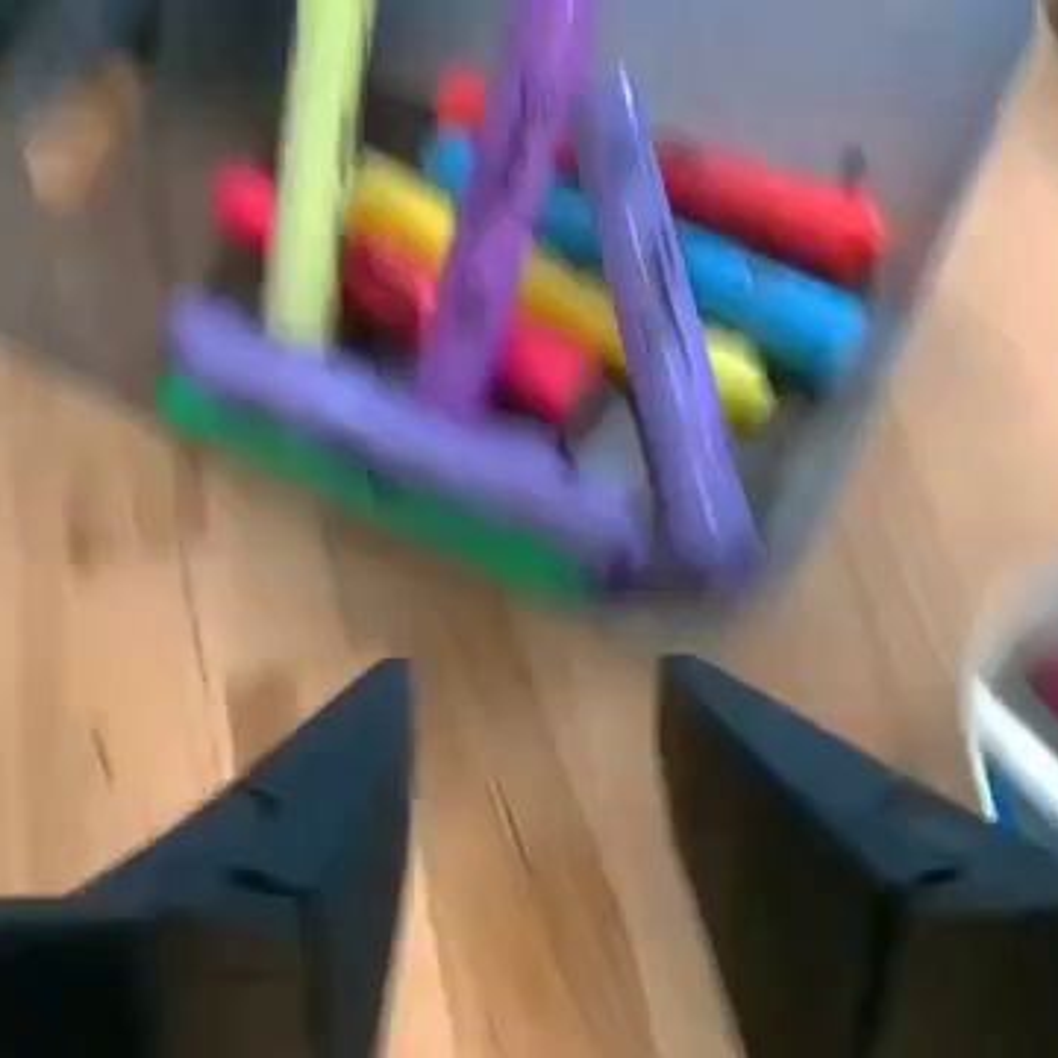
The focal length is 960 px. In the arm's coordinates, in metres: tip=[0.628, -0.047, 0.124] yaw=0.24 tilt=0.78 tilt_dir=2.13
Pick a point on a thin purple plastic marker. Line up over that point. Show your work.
Thin purple plastic marker: at (715, 548)
Spot straight below the gripper: (655, 790)
Error right in the picture ≈ 0.018 m
Error up in the picture ≈ 0.039 m
Picture right, in the arm's axes = (cos(yaw), sin(yaw)) = (cos(0.24), sin(0.24)) = (0.971, 0.238)
Picture up, in the arm's axes = (-sin(yaw), cos(yaw)) = (-0.238, 0.971)
Move = error right × picture right + error up × picture up = 0.018 × (0.971, 0.238) + 0.039 × (-0.238, 0.971) = (0.008, 0.042) m
New position = tip + move = (0.628, -0.047) + (0.008, 0.042) = (0.636, -0.005) m
Distance to move = √(0.008² + 0.042²) = 0.043 m
Lined up already (within 0.02 m)? 0.043 ≥ 0.02, so no
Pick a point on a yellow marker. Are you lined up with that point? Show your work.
Yellow marker: at (395, 204)
Spot straight below the gripper: (655, 790)
Error right in the picture ≈ -0.047 m
Error up in the picture ≈ 0.134 m
Picture right, in the arm's axes = (cos(yaw), sin(yaw)) = (cos(0.24), sin(0.24)) = (0.971, 0.238)
Picture up, in the arm's axes = (-sin(yaw), cos(yaw)) = (-0.238, 0.971)
Move = error right × picture right + error up × picture up = -0.047 × (0.971, 0.238) + 0.134 × (-0.238, 0.971) = (-0.078, 0.119) m
New position = tip + move = (0.628, -0.047) + (-0.078, 0.119) = (0.550, 0.072) m
Distance to move = √((-0.078)² + 0.119²) = 0.142 m
Lined up (within 0.02 m)? 0.142 ≥ 0.02, so no
